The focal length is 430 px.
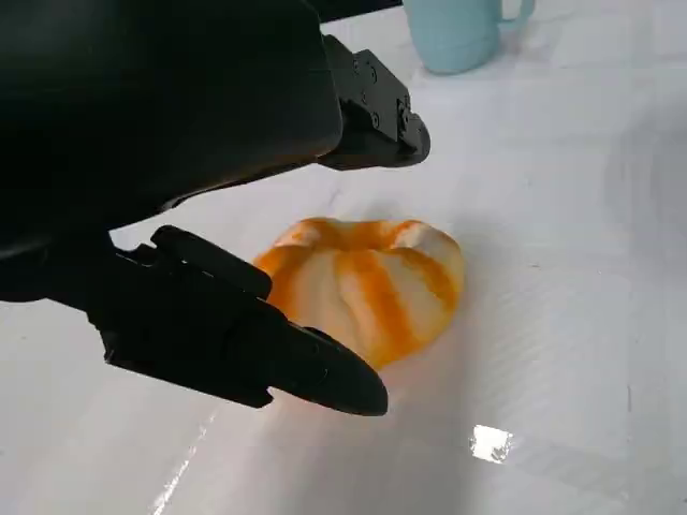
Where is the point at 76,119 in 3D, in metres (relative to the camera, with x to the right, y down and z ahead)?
(-0.035, -0.018, 0.054)

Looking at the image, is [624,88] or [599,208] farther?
[624,88]

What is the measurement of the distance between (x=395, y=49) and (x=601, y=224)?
32.2 cm

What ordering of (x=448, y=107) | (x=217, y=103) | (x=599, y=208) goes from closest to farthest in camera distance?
(x=217, y=103), (x=599, y=208), (x=448, y=107)

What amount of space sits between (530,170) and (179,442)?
9.63 inches

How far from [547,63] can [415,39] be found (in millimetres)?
108

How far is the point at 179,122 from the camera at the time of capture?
6.2 centimetres

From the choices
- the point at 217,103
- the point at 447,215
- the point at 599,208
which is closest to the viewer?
the point at 217,103

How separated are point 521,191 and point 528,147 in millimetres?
42

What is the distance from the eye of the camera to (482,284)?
209 mm

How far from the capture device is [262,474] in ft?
0.593

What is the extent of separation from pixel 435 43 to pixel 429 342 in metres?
0.266

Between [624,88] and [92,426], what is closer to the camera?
[92,426]

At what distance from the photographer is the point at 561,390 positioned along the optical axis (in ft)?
0.535

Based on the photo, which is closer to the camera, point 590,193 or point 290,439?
point 290,439

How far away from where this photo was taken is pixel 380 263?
6.98 inches

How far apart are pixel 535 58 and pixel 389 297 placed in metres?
0.276

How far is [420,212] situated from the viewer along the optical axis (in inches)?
10.23

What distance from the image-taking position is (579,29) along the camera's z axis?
345 millimetres

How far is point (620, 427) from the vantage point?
0.148 metres

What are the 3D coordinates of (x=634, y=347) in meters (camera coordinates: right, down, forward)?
(0.112, 0.035, 0.164)

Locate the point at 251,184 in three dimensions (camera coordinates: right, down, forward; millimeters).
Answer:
(-82, -64, 357)

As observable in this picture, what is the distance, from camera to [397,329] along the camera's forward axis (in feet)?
0.577
